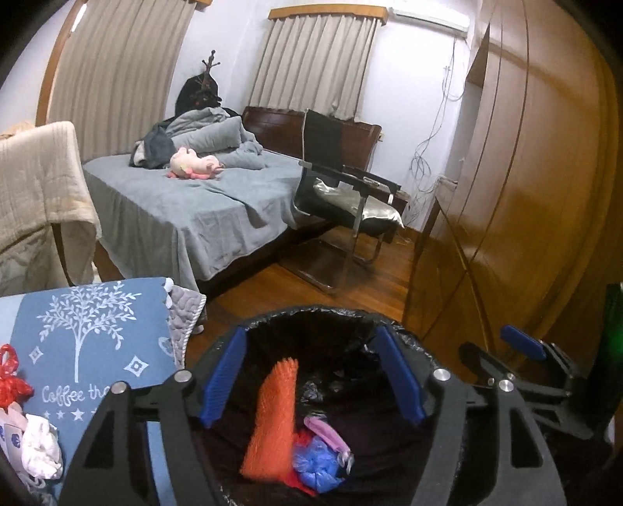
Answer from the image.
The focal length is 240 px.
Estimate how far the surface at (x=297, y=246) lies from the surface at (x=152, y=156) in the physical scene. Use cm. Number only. 119.2
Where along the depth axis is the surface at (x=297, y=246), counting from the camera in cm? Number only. 163.6
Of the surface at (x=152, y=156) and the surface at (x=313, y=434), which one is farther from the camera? surface at (x=152, y=156)
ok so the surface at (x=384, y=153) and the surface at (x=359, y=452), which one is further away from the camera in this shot surface at (x=384, y=153)
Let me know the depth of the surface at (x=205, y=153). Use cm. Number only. 134.0
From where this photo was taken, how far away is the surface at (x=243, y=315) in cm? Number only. 100.8
